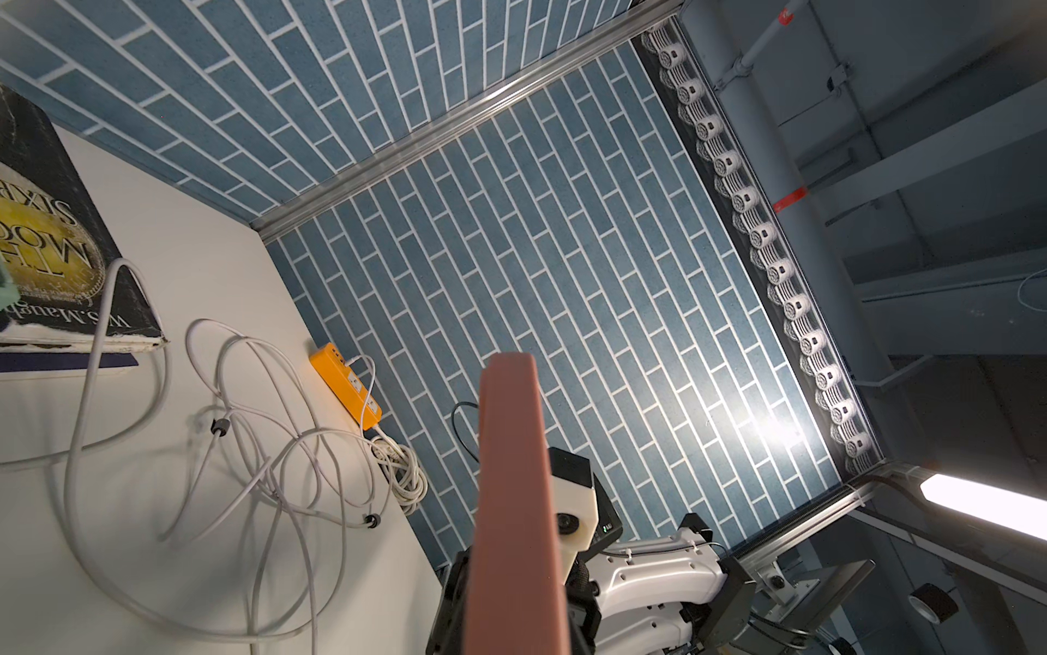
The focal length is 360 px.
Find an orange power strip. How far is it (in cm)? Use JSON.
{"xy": [346, 385], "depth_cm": 61.4}
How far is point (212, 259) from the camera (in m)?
0.48
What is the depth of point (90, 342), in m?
0.26
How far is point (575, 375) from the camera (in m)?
0.72
